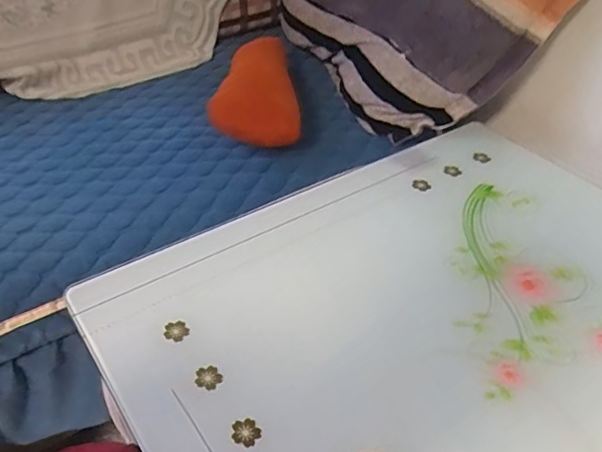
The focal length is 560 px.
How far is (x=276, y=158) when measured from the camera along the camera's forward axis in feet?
2.782

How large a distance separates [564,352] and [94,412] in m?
0.615

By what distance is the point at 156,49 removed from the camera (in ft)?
3.618

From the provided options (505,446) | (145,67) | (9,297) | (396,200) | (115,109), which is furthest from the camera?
(145,67)

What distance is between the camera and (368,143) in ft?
2.990

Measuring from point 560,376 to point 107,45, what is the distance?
0.931m

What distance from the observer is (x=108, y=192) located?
791 millimetres

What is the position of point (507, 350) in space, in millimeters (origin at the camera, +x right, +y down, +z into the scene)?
(213, 129, 576)

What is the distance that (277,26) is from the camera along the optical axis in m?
1.193

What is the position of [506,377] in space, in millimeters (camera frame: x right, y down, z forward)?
(202, 150, 552)

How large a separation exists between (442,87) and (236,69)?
0.341m

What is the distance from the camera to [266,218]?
2.385 feet

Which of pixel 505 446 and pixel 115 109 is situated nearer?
pixel 505 446

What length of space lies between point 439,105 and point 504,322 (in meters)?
0.386

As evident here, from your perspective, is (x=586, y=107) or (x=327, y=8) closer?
(x=586, y=107)

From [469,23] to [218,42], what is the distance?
22.76 inches

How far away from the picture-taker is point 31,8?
3.241 feet

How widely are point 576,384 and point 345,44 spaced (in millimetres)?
643

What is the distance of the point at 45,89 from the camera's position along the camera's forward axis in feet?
3.277

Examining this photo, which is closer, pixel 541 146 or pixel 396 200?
pixel 396 200

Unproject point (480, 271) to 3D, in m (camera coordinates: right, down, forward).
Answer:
(0.213, 0.054, 0.665)

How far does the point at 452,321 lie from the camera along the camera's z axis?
60.0 cm

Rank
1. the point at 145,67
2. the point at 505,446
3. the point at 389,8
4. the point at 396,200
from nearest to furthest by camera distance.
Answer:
the point at 505,446 < the point at 396,200 < the point at 389,8 < the point at 145,67
